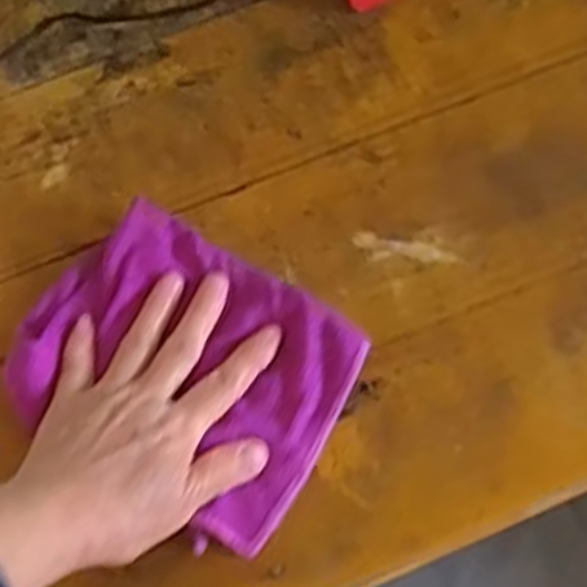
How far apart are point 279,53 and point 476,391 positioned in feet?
0.78

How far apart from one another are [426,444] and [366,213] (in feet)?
0.44

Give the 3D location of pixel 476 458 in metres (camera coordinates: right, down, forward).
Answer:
(0.092, 0.083, 0.463)

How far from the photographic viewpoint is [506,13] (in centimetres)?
56.4

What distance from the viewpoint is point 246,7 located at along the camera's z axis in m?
0.58

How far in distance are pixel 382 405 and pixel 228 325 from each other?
0.09 metres

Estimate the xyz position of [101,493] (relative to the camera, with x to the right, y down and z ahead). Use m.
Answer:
(-0.085, 0.088, 0.407)

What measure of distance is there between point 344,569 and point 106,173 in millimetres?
260

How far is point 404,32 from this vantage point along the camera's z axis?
563 mm

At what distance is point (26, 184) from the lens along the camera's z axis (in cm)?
54.0

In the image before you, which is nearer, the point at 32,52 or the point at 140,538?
the point at 140,538

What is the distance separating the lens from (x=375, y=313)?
1.635ft

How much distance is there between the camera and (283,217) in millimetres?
523

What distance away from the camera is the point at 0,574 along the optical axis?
356 mm

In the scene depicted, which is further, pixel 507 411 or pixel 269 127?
pixel 269 127

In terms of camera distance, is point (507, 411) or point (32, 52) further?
point (32, 52)

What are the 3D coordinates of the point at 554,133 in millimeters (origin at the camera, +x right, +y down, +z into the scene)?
(148, -91, 532)

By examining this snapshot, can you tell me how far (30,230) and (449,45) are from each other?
0.27m

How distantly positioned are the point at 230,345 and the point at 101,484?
10.7 cm

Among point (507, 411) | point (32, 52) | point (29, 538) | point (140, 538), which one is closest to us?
point (29, 538)

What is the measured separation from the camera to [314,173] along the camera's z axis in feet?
1.74

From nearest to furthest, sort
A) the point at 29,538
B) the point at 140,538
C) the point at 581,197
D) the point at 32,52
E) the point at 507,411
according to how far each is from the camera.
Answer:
1. the point at 29,538
2. the point at 140,538
3. the point at 507,411
4. the point at 581,197
5. the point at 32,52

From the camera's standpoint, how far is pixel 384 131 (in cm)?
53.9
